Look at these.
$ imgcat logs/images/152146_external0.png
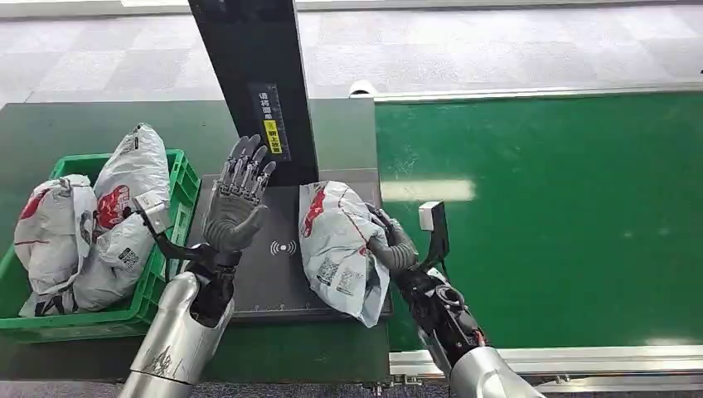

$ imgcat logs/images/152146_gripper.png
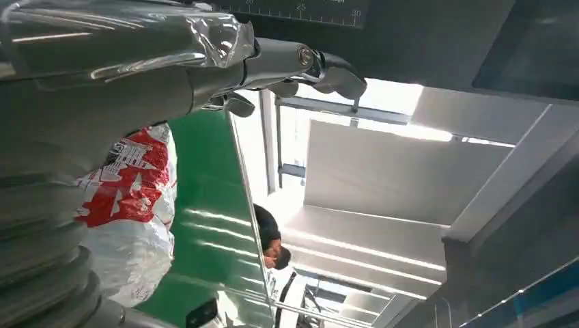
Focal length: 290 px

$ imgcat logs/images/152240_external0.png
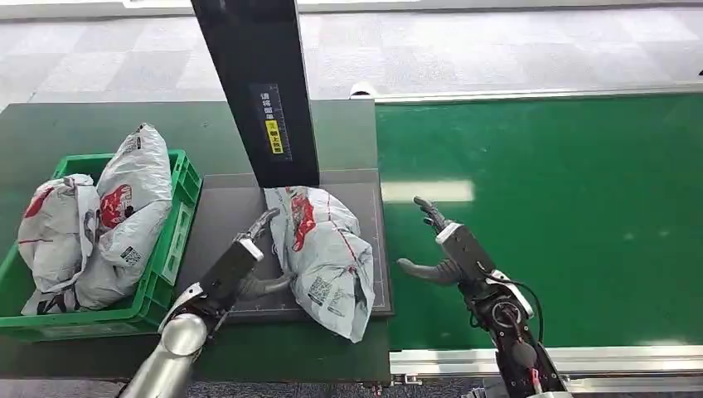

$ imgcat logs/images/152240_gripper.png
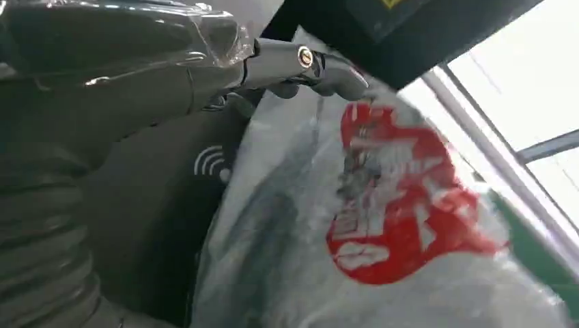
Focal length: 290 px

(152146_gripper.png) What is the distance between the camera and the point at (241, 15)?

Around 29.8 cm.

